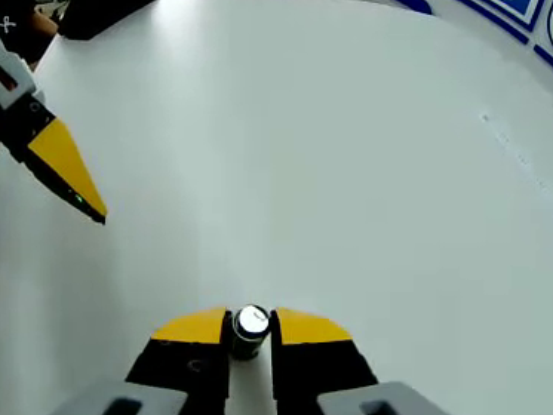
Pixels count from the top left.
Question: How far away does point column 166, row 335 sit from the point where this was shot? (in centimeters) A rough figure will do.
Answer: 9

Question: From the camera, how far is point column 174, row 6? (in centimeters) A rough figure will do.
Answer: 44

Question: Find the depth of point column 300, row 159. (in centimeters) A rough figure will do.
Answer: 25

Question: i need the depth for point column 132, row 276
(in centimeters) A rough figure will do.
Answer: 17

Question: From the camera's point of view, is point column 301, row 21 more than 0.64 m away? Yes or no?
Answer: no

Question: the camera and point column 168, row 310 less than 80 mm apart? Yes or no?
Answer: no

